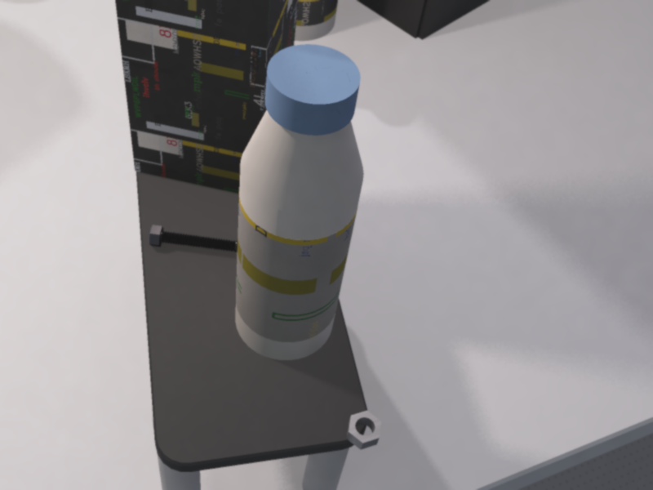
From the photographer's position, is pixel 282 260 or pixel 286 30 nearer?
pixel 282 260

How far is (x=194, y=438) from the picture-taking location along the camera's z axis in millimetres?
314

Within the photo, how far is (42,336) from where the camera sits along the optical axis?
1.473 ft

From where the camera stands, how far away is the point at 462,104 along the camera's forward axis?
2.046 ft

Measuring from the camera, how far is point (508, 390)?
0.46m

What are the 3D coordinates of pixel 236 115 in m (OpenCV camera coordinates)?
(-0.042, -0.060, 0.359)

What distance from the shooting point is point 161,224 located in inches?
15.03

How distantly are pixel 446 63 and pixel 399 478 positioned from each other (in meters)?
0.37

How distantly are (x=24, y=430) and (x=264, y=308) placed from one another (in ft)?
0.60

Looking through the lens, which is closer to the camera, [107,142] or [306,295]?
[306,295]

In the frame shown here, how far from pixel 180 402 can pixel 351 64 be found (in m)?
0.16

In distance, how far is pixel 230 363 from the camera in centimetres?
33.7

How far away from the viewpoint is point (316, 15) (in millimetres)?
637

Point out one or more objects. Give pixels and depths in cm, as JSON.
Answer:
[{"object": "bottle", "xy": [298, 202], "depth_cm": 26.4}, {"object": "bolt", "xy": [188, 240], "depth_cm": 37.0}]

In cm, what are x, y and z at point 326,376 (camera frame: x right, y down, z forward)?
(0.0, 5.7, 33.8)

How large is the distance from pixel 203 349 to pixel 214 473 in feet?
0.33

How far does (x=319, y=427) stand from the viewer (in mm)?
323
